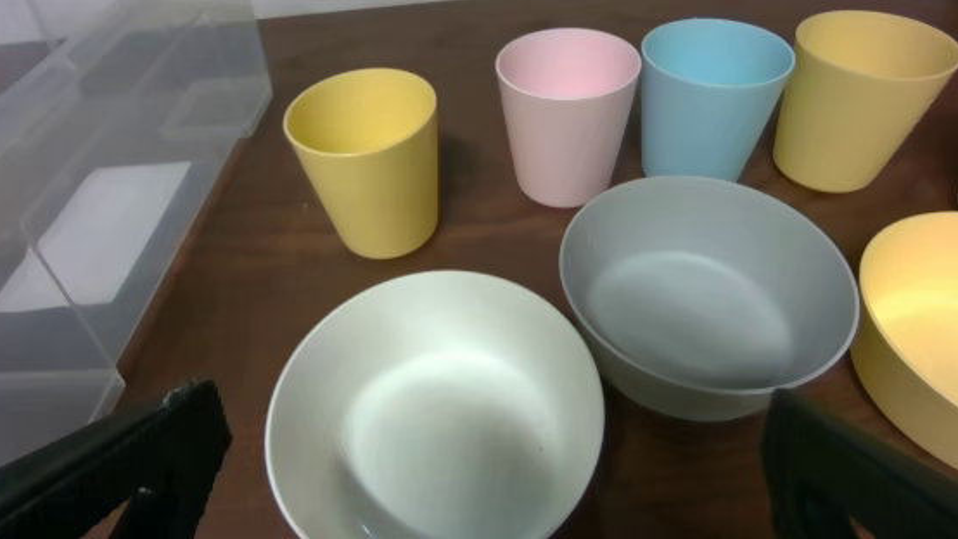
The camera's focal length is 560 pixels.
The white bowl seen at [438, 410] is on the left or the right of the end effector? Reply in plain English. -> The lateral correction needed for the white bowl seen at [438, 410] is to the left.
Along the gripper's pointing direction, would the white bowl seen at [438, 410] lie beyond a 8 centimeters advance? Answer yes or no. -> yes
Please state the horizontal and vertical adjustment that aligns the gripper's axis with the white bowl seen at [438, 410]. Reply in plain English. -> Aligning the claw with the white bowl seen at [438, 410] in the gripper's frame takes 2.1 centimeters left and 10.2 centimeters down.
